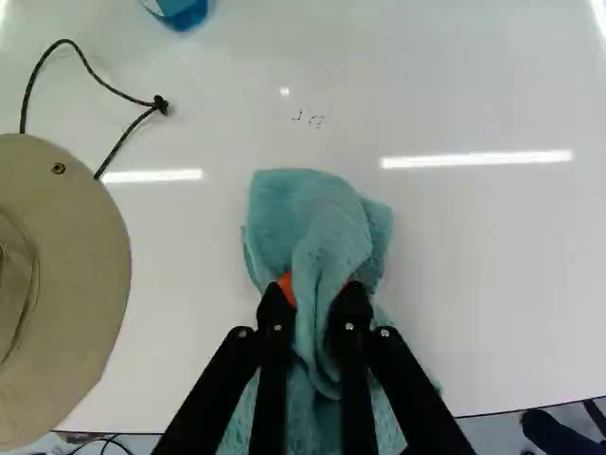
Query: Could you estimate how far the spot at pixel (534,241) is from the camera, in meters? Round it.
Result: Approx. 0.22m.
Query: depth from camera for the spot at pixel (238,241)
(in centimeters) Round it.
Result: Approx. 22cm.
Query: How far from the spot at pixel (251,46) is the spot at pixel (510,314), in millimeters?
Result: Approx. 390mm.
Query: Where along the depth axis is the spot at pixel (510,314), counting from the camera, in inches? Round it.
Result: Approx. 8in.
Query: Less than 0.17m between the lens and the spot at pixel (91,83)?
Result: No.
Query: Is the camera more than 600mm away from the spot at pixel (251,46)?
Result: No.
